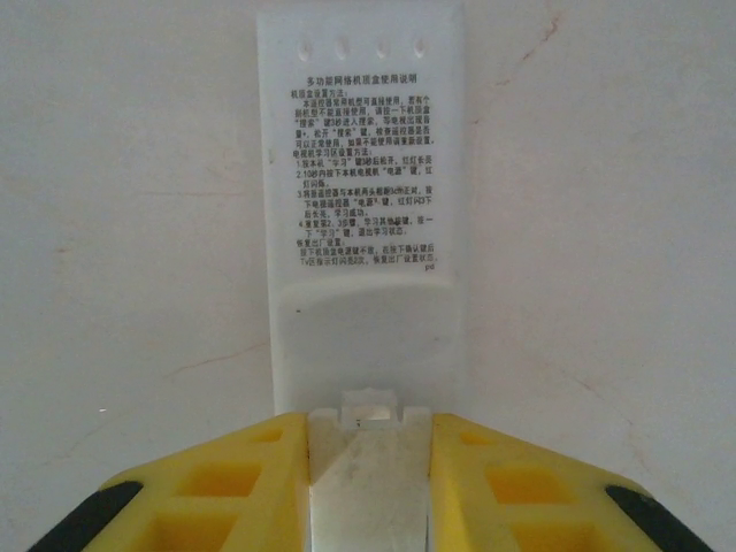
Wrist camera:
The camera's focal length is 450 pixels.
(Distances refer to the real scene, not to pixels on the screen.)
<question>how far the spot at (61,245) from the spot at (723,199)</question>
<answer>180 mm.</answer>
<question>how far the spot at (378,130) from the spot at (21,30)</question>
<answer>97 mm.</answer>
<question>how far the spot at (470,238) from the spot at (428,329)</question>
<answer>31 mm.</answer>
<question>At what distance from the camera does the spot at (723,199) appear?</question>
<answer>123 mm.</answer>
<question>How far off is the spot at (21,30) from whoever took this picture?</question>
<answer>115 mm.</answer>
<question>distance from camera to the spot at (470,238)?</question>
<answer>122 mm.</answer>
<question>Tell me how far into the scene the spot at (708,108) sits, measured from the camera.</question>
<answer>120 mm.</answer>
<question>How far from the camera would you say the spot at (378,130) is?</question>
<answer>103 mm.</answer>
